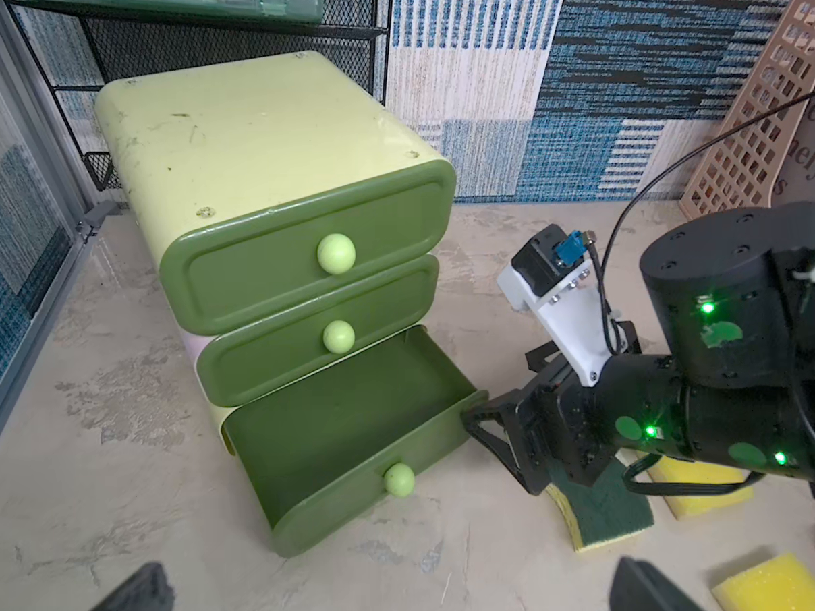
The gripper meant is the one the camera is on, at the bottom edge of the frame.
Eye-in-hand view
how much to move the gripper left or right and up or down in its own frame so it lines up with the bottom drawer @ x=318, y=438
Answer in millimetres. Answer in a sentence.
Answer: The in-plane displacement from the gripper axis to the bottom drawer @ x=318, y=438 amounts to 70 millimetres to the left and 169 millimetres down.
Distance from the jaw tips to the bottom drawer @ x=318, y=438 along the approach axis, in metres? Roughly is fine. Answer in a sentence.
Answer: Along the gripper's pointing direction, the bottom drawer @ x=318, y=438 lies ahead of the fingertips by 0.25 metres.
